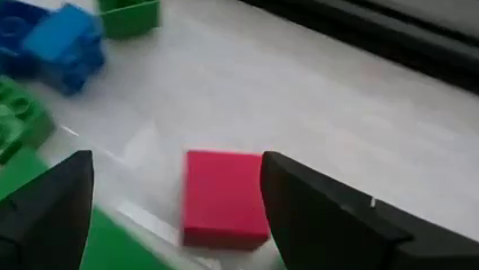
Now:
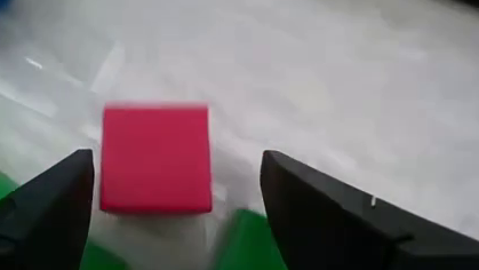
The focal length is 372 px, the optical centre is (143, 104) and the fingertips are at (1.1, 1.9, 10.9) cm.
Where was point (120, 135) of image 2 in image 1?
[197, 172]
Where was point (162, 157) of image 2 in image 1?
[229, 191]
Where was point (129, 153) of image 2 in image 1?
[204, 187]
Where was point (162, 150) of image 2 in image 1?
[229, 186]
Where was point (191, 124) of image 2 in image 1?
[249, 166]
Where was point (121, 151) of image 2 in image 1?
[198, 185]
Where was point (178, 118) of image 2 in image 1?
[239, 161]
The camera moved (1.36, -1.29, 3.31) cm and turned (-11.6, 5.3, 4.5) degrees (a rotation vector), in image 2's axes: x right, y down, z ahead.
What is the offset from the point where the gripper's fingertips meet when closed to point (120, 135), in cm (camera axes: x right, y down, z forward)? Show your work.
Same point in image 1: (197, 172)
Lens distortion: small
Corrected for the turn = (197, 172) rotated by (11.6, -5.3, -4.5) degrees = (164, 93)
Disparity in x = 164 - 120 = 44 px
Pixels from centre = 164 - 143 = 21 px
Depth = (focal length * move right - pixels from centre * move ahead) / disparity = (372 * 1.36 - 21 * 3.31) / 44 = (505.92 - 69.51) / 44 = 436.41 / 44 = 9.9 cm
Right of the camera = (x - centre x) * depth / focal length = (120 - 143) * 9.9 / 372 = -0.6 cm
Down from the camera = (y - centre y) * depth / focal length = (135 - 104) * 9.9 / 372 = 0.8 cm
Offset = (right, down, depth) - fingertips = (-0.6, 0.8, 9.9) - (1.1, 1.9, 10.9) = (-1.7, -1.1, -1.0) cm
Between the fingers? maybe
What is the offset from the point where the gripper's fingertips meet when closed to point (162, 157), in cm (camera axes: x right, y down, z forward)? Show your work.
Same point in image 1: (229, 191)
Lens distortion: small
Corrected for the turn = (229, 191) rotated by (11.6, -5.3, -4.5) degrees = (195, 108)
Disparity in y = 108 - 157 = -49 px
Pixels from centre = 108 - 104 = 4 px
Depth = (focal length * move down - pixels from centre * move ahead) / disparity = (372 * (-1.29) - 4 * 3.31) / (-49) = (-479.88 - 13.24) / (-49) = -493.12 / (-49) = 10.1 cm
Right of the camera = (x - centre x) * depth / focal length = (162 - 143) * 10.1 / 372 = 0.5 cm
Down from the camera = (y - centre y) * depth / focal length = (157 - 104) * 10.1 / 372 = 1.4 cm
Offset = (right, down, depth) - fingertips = (0.5, 1.4, 10.1) - (1.1, 1.9, 10.9) = (-0.6, -0.5, -0.8) cm
Between the fingers? yes
